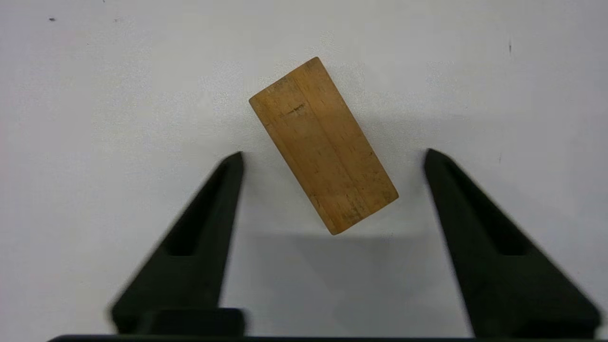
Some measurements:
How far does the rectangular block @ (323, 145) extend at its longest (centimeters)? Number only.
6.8
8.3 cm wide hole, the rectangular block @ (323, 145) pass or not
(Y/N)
Y
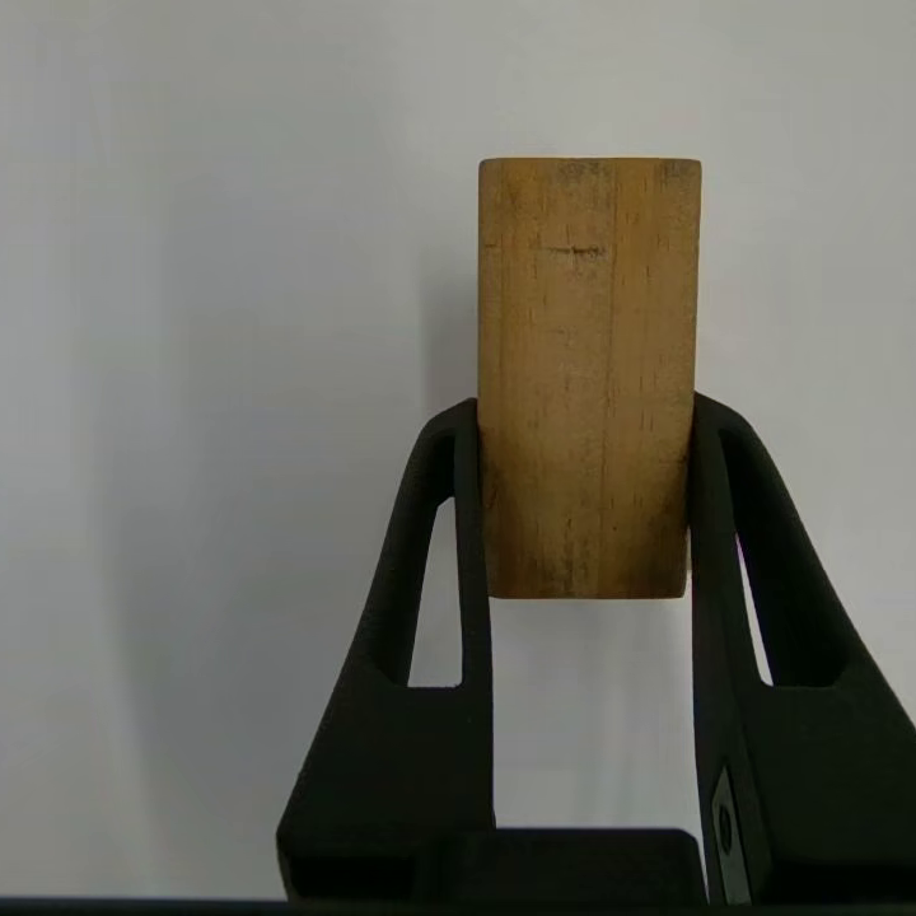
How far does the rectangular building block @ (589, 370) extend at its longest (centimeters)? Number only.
6.6
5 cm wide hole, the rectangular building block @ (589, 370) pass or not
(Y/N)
Y
